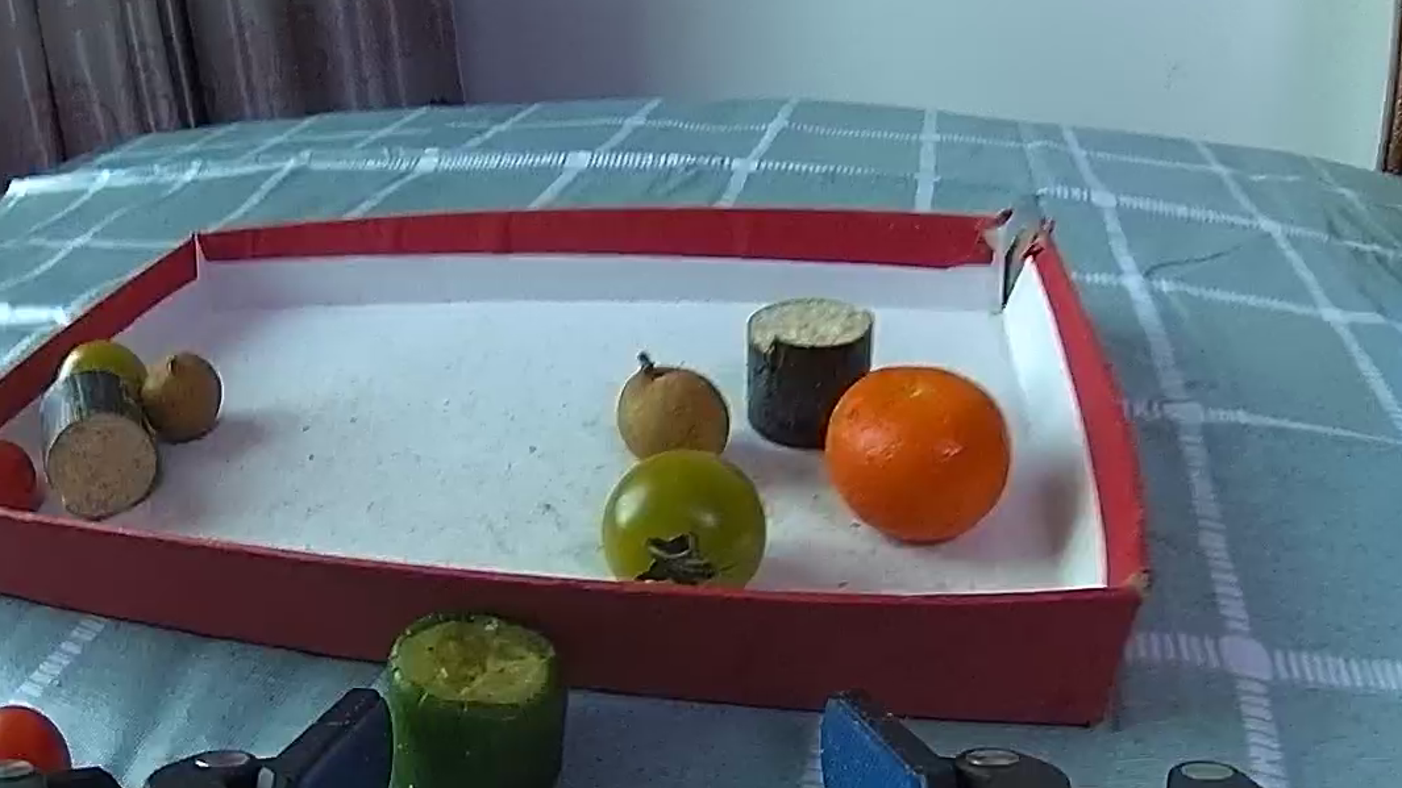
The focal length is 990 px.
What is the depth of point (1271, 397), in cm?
26.1
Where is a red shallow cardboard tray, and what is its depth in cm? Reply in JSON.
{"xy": [417, 447], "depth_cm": 27.4}
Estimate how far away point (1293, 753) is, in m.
0.155
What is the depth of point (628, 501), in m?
0.201
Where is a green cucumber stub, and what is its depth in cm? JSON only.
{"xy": [475, 691], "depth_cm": 16.1}
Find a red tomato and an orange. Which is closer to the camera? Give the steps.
Red tomato: at (8, 733), depth ~ 16.6 cm
Orange: at (915, 442), depth ~ 20.9 cm
Comparison: 16.6 < 20.9
Answer: red tomato
